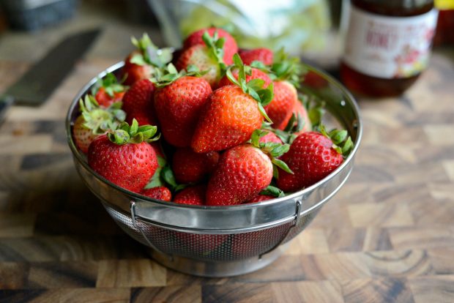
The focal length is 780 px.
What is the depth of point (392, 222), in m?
0.631
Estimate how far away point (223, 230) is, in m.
0.508
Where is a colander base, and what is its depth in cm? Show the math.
Position in the image: (216, 265)
Opposite edges: (157, 262), (279, 256)
Span in the image = √((279 - 157)² + (262 - 256)²) = 122 px
Real span ≈ 9.0 cm
Distance = focal length · real span / span in the image = 780 · 9.0 / 122 = 57.5 cm
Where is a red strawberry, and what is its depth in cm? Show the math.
Position in the image: (124, 156)
Opposite edges: (88, 152), (157, 160)
Span in the image = √((157 - 88)² + (160 - 152)²) = 69 px
Real span ≈ 4.6 cm
Distance = focal length · real span / span in the image = 780 · 4.6 / 69 = 52.0 cm
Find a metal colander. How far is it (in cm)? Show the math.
Position in the image: (222, 225)
Opposite edges: (123, 229), (349, 172)
Span in the image = √((349 - 123)² + (229 - 172)²) = 233 px
Real span ≈ 16.0 cm
Distance = focal length · real span / span in the image = 780 · 16.0 / 233 = 53.6 cm
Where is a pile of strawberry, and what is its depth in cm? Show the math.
Position in the image: (206, 124)
Opposite edges: (81, 113), (349, 137)
Span in the image = √((349 - 81)² + (137 - 113)²) = 269 px
Real span ≈ 18.6 cm
Distance = focal length · real span / span in the image = 780 · 18.6 / 269 = 53.9 cm
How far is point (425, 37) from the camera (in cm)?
75.1
